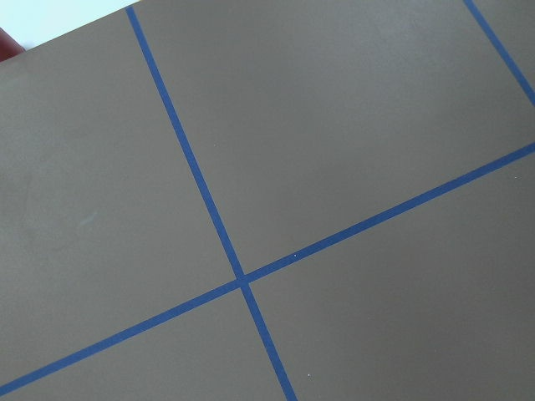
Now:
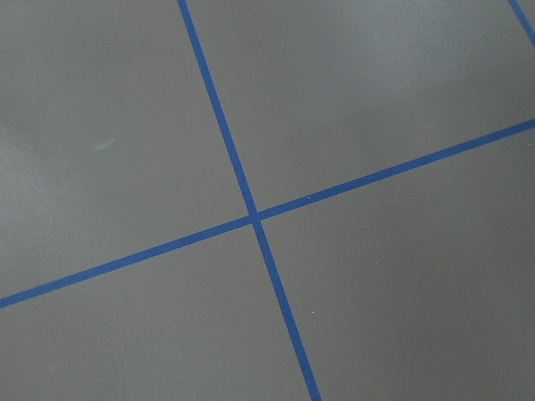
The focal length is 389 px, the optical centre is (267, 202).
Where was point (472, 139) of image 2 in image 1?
[457, 177]
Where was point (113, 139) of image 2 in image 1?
[95, 213]
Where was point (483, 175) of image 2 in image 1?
[472, 215]
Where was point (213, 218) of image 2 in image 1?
[201, 285]
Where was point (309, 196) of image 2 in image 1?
[296, 253]
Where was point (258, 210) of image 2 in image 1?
[245, 272]
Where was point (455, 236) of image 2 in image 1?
[448, 282]
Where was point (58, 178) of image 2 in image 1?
[45, 258]
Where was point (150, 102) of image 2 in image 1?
[129, 171]
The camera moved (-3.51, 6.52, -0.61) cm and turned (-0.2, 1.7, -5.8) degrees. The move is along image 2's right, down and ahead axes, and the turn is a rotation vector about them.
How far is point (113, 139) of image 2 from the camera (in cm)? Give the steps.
Same point in image 1: (95, 213)
Lens distortion: small
With the camera's turn undone = (95, 213) rotated by (0.2, -1.7, 5.8) degrees = (81, 194)
Disparity in y = 194 - 139 = 55 px
Pixels from centre = 194 - 202 = -8 px
Depth = (focal length · move down - pixels from centre · move ahead) / disparity = (389 · 6.52 - (-8) · (-0.61)) / 55 = (2536.28 - 4.88) / 55 = 2531.4 / 55 = 46.0 cm
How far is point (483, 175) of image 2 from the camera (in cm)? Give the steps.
Same point in image 1: (472, 215)
Lens distortion: small
With the camera's turn undone = (472, 215) rotated by (0.2, -1.7, 5.8) degrees = (455, 233)
Disparity in y = 233 - 175 = 58 px
Pixels from centre = 233 - 202 = 31 px
Depth = (focal length · move down - pixels from centre · move ahead) / disparity = (389 · 6.52 - 31 · (-0.61)) / 58 = (2536.28 - (-18.91)) / 58 = 2555.19 / 58 = 44.1 cm
